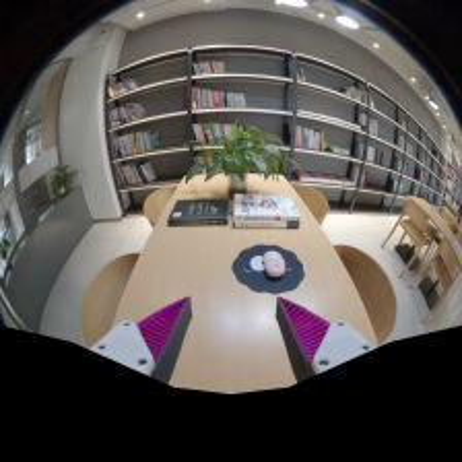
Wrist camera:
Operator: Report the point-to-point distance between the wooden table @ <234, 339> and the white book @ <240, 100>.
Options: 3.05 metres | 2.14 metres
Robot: 2.14 metres
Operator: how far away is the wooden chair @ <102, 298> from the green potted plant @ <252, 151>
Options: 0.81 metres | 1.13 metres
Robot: 0.81 metres
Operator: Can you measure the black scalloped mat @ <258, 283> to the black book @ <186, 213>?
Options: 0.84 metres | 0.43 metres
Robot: 0.43 metres
